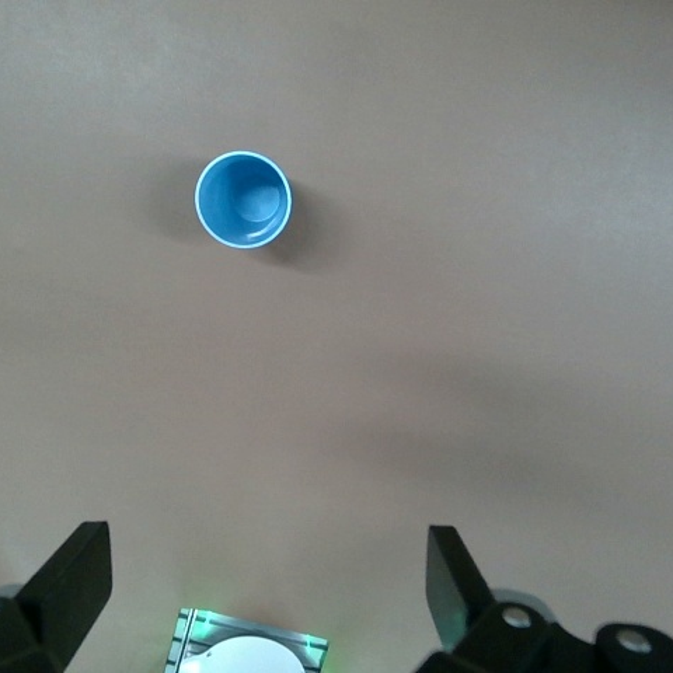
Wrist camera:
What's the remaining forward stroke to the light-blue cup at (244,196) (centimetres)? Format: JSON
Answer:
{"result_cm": 40.1}
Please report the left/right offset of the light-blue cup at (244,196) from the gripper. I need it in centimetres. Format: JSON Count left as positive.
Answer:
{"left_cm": 5.0}
